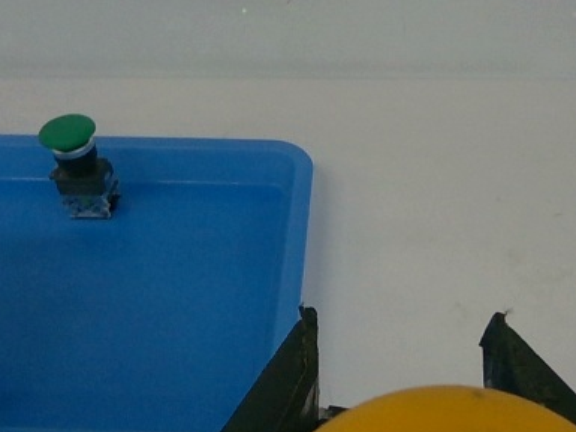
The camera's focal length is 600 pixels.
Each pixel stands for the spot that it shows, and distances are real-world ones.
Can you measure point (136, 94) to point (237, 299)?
~29.4 centimetres
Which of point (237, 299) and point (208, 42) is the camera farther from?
point (208, 42)
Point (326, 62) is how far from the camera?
~63.0 centimetres
